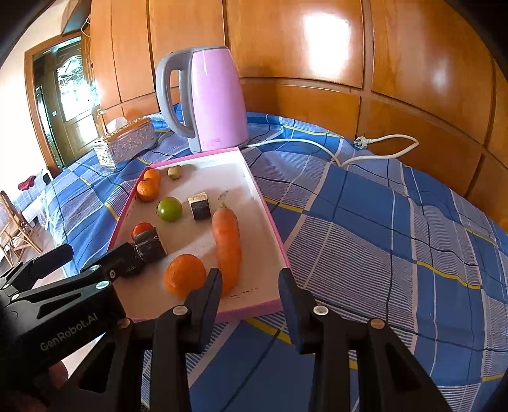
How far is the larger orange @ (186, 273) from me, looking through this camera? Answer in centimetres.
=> about 15.6 cm
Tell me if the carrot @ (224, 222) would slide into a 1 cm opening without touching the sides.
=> no
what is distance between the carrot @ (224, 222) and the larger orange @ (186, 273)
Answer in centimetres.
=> about 7.0 cm
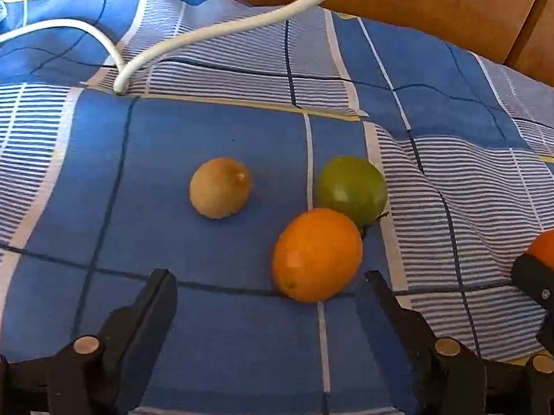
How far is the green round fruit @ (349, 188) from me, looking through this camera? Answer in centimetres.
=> about 15.0 cm
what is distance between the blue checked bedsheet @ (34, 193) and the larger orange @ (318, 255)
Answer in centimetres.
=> about 13.5 cm
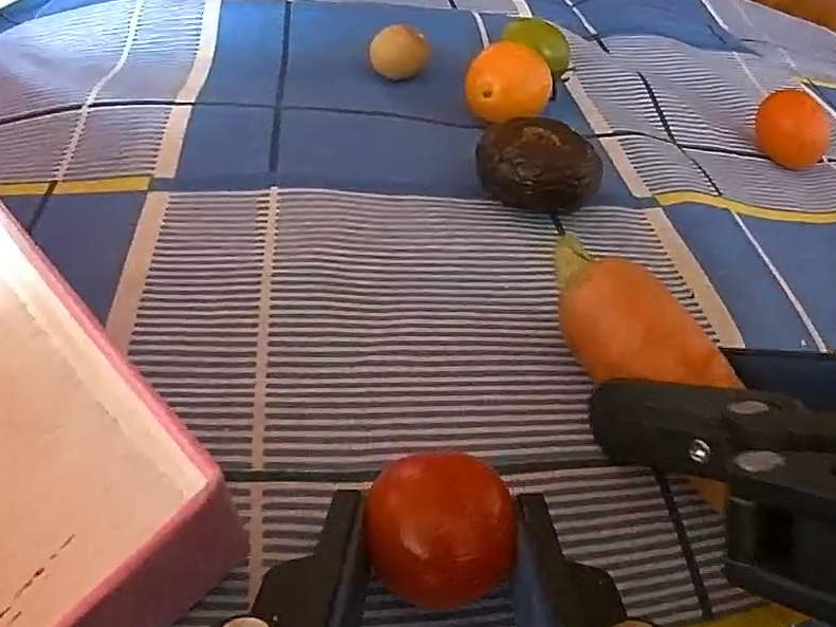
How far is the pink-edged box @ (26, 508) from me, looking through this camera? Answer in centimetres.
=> about 11.5 cm
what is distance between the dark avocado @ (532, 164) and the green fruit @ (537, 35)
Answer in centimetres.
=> about 10.1 cm
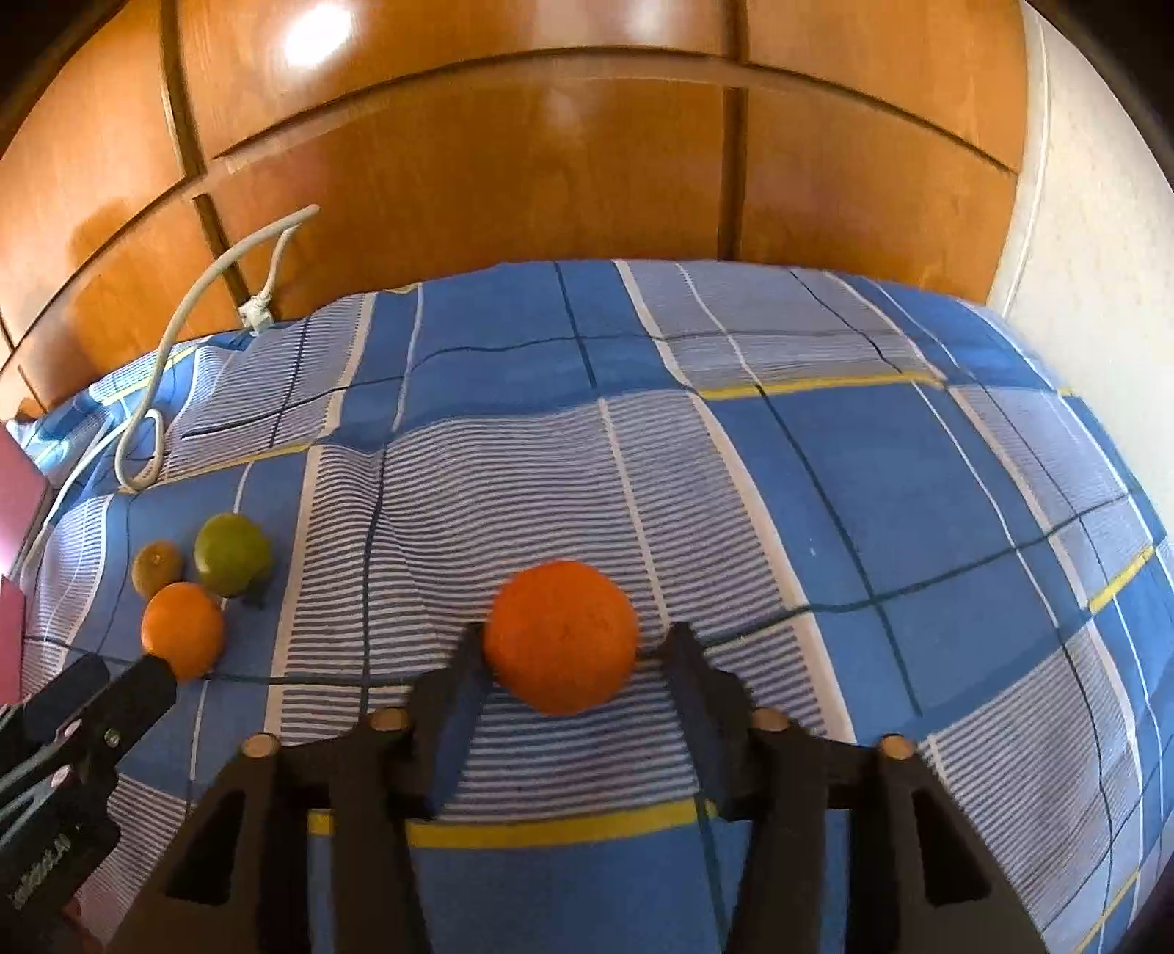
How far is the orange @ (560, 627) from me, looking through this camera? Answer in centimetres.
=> about 9.5 cm
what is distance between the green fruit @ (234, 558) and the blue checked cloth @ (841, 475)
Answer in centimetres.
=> about 23.3 cm
